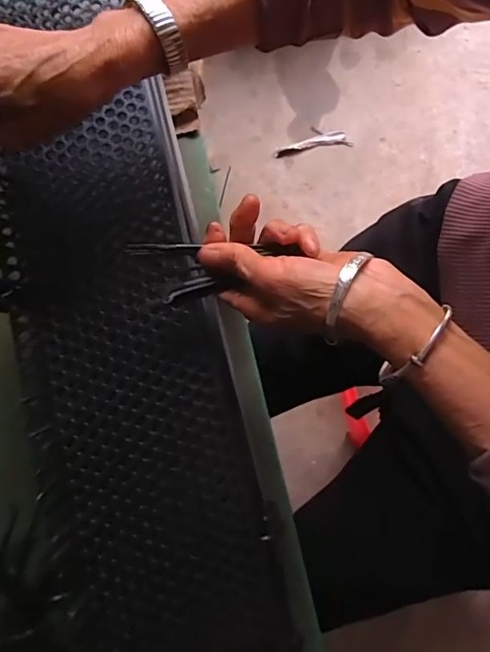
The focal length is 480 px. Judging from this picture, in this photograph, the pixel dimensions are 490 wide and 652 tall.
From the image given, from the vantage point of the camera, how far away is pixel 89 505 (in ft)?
1.246

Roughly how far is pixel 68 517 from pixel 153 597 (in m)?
0.079

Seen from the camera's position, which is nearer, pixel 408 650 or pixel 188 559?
pixel 188 559

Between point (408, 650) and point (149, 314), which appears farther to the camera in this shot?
point (408, 650)

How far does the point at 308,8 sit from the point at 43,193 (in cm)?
24.8

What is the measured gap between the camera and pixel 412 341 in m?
0.269

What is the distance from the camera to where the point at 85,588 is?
372 millimetres

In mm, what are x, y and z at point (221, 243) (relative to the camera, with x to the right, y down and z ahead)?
(-15, -57, 325)

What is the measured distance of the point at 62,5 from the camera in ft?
1.332

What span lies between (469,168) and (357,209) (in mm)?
266

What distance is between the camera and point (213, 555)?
372 mm

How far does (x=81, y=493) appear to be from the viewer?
15.02 inches

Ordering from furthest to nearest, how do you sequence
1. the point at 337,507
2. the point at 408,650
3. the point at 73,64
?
1. the point at 408,650
2. the point at 337,507
3. the point at 73,64

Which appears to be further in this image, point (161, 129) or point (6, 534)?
point (6, 534)

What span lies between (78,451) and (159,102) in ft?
0.906

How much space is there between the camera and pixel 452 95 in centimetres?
103.6

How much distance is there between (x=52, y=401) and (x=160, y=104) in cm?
24.4

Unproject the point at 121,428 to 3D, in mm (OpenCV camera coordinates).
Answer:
(-86, 70, 383)

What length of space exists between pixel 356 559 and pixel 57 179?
0.485 meters

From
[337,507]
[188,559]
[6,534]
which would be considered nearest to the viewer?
[188,559]

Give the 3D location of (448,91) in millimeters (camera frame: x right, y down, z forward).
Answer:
(490, -567, 1038)

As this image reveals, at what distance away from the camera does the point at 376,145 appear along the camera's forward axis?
1041 mm

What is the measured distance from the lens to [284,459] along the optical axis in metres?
1.018
